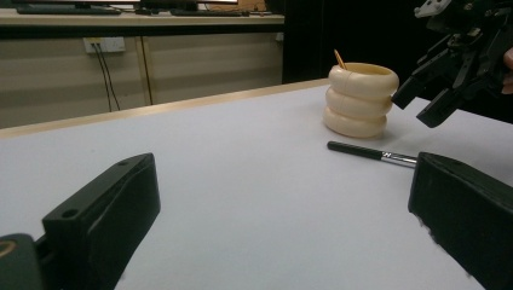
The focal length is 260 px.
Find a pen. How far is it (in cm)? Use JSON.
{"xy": [399, 160], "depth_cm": 34.9}
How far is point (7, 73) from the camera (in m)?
1.118
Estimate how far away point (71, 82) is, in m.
1.259
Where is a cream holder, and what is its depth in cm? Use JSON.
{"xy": [364, 83], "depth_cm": 36.7}
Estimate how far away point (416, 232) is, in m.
0.246
